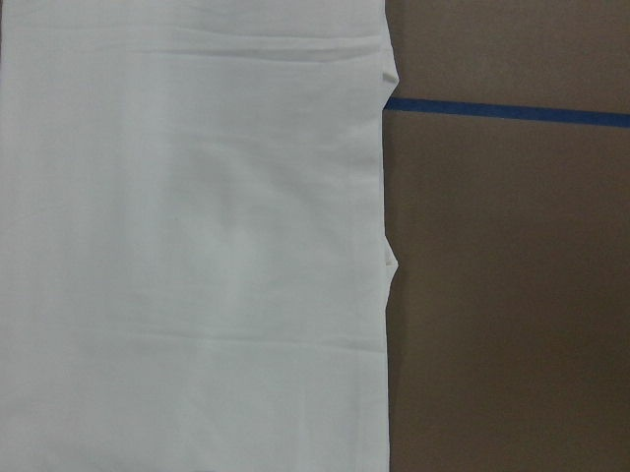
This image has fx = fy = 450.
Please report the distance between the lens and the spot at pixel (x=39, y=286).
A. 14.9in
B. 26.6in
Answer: A
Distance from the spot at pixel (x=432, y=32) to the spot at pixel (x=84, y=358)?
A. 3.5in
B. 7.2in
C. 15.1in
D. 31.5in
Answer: C
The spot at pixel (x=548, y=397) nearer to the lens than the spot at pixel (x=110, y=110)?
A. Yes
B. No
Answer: A
